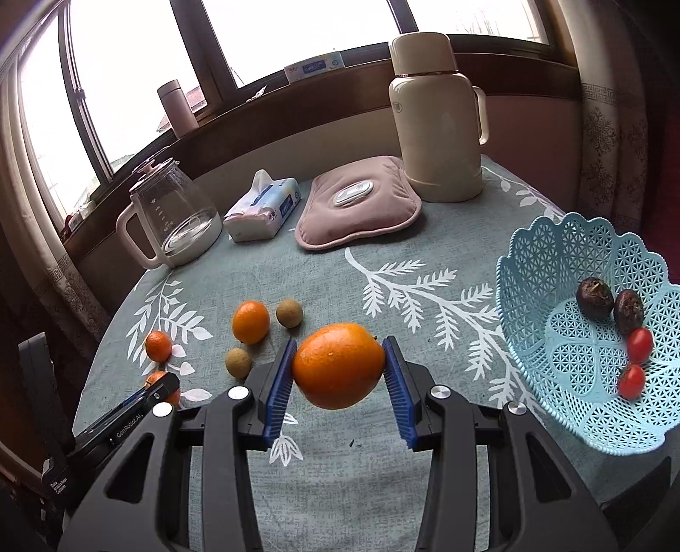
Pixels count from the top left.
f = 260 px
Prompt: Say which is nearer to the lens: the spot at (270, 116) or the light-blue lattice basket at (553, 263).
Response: The light-blue lattice basket at (553, 263)

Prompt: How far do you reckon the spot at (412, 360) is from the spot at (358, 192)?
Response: About 23.2cm

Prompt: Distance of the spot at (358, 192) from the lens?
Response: About 33.5cm

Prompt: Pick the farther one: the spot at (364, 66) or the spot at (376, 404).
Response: The spot at (364, 66)

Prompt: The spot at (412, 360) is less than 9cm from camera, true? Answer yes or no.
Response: No

